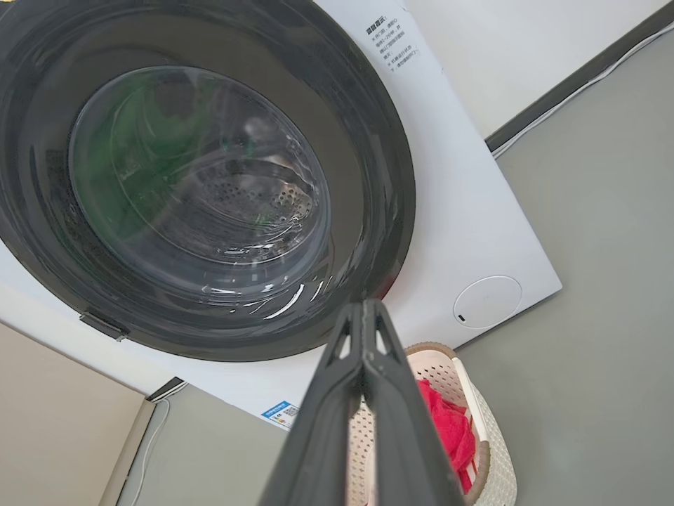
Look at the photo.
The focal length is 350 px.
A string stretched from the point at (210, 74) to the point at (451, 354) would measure 16.4 in.
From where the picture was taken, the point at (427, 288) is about 19.5 in away.
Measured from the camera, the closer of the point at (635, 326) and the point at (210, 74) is the point at (210, 74).
